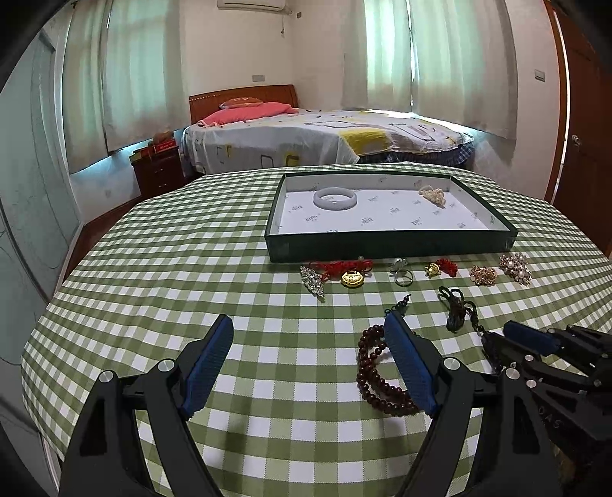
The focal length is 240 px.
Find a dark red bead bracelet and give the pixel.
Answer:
[377,375]

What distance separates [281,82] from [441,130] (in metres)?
2.143

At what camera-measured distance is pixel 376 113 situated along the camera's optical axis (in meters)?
1.681

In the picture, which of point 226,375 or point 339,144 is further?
point 339,144

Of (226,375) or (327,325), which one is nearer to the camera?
(226,375)

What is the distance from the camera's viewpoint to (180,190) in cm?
50.2

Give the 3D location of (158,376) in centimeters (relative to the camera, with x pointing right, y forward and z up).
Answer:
(-5.4, 6.2, -4.3)

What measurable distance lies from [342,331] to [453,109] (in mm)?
1870

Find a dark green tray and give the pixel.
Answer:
[390, 249]

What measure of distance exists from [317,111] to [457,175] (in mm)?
2179

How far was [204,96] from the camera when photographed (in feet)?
6.033

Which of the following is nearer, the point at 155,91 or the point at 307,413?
the point at 307,413

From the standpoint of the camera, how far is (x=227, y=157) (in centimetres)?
122.5

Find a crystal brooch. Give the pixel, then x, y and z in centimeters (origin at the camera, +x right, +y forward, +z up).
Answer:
(313, 285), at (0.3, 21.5, -2.7)

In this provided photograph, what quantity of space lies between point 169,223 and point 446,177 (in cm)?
52.4

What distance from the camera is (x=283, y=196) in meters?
0.372

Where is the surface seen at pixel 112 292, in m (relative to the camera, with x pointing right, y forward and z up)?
(-0.251, 0.218, -0.047)

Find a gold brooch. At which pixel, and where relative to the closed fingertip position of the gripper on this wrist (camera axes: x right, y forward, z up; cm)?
[432, 196], offset (21.2, 22.6, 13.8)

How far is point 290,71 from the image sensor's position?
2.320 m

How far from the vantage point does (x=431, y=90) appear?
4.233 ft

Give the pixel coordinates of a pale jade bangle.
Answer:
[335, 199]

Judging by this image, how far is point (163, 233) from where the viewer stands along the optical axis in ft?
1.074
